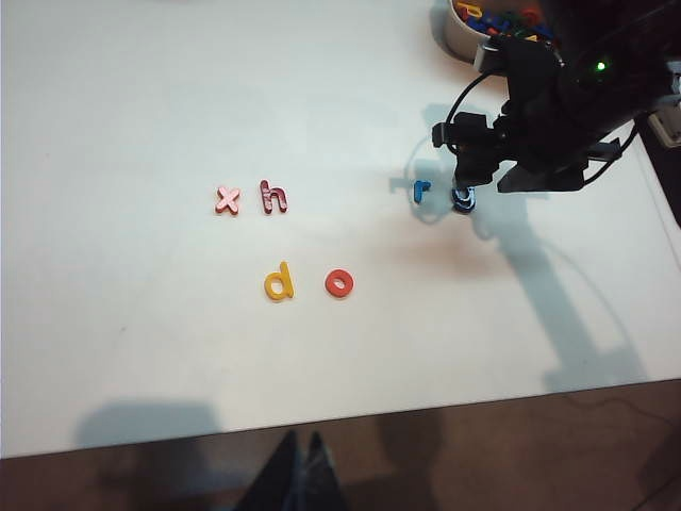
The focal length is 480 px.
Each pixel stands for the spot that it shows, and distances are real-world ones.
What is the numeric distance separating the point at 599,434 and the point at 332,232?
121.6cm

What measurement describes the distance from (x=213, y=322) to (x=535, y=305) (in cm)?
30.6

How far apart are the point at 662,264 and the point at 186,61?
0.55m

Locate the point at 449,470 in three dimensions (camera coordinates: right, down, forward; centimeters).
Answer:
(24.3, 51.9, 118.1)

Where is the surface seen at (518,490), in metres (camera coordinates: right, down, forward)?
(0.420, 0.580, 1.208)

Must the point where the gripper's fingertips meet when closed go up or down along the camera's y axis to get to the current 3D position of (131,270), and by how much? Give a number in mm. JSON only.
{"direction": "up", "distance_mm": 27}

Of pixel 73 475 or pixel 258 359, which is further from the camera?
pixel 73 475

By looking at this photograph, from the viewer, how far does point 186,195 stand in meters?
0.43

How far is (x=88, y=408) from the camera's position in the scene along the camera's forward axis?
0.35 metres

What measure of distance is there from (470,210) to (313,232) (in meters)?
0.17

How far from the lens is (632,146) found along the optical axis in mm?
600

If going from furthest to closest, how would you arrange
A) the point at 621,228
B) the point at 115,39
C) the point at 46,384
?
the point at 621,228 > the point at 115,39 > the point at 46,384

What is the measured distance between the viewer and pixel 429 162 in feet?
1.68

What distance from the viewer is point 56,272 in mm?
378

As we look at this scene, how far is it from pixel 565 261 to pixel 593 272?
0.03 metres

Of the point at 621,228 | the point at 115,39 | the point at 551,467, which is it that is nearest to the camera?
the point at 115,39

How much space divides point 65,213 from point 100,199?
28mm

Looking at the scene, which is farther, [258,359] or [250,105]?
[250,105]

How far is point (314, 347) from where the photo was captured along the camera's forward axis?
16.00 inches

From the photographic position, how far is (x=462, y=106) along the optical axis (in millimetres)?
552

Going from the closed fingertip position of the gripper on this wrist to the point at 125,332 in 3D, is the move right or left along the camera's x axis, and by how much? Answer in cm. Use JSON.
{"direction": "left", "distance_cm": 16.4}

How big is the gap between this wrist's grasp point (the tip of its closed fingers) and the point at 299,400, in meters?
0.30

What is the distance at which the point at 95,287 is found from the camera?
0.38 meters

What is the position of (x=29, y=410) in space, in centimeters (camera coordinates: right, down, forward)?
(-22.5, 10.8, 34.0)

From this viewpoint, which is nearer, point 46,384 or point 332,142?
point 46,384

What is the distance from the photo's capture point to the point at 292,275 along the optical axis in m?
0.42

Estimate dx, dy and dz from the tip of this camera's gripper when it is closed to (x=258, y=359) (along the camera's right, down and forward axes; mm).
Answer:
(-65, 45, 297)
